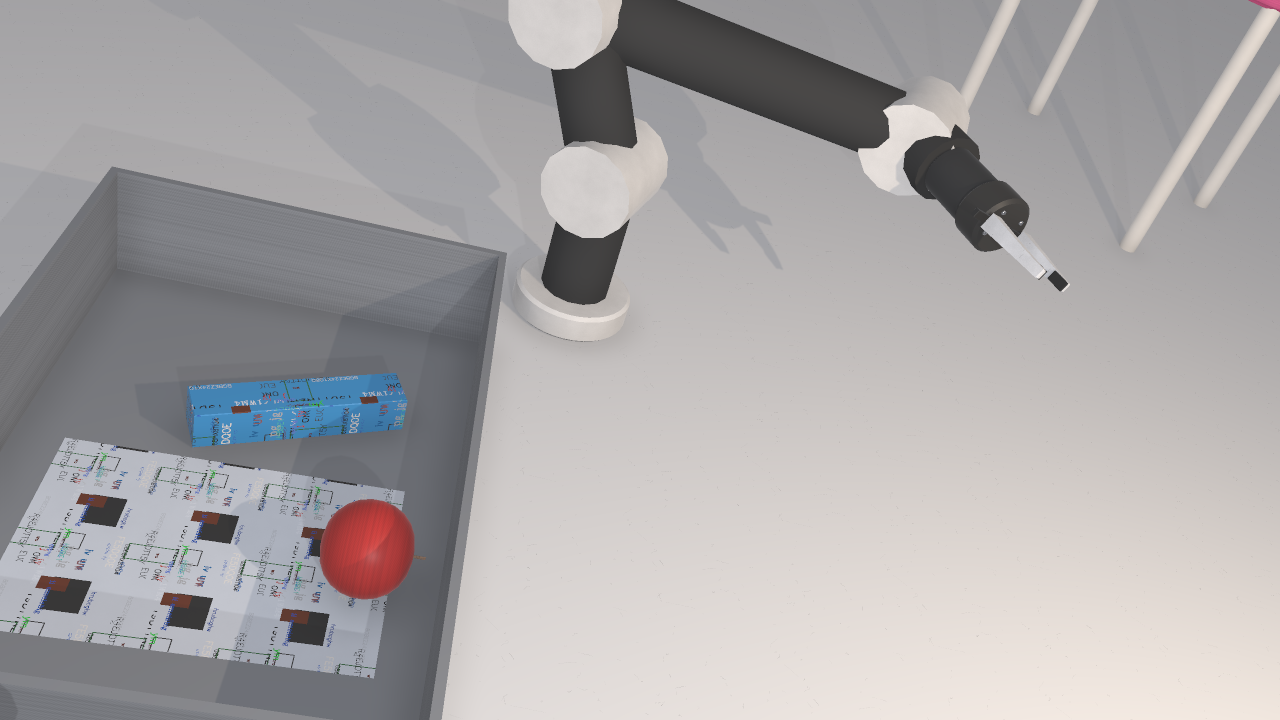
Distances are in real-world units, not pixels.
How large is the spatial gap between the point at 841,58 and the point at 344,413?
1.580 meters

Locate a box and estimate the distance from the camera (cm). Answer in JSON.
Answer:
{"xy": [294, 408], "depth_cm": 106.6}

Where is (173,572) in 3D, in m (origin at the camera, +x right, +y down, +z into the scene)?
(-0.377, 0.172, 0.934)

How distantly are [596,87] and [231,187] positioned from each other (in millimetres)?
496

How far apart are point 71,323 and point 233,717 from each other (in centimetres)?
54.3

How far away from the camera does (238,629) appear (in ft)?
2.981

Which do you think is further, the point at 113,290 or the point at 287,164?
the point at 287,164

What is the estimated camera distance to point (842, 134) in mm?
1270

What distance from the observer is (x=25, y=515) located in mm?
940

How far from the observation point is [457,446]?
114.0 cm

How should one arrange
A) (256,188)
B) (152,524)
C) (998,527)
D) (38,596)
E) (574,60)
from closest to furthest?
(38,596) → (152,524) → (574,60) → (998,527) → (256,188)

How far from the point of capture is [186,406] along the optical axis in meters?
1.066

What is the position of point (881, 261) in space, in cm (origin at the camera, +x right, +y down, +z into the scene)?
(35.4, -14.4, 169.7)

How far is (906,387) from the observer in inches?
57.00

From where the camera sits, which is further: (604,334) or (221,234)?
(604,334)

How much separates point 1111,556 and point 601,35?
792 millimetres

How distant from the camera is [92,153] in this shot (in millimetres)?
1375

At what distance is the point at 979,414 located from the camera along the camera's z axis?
1444 mm
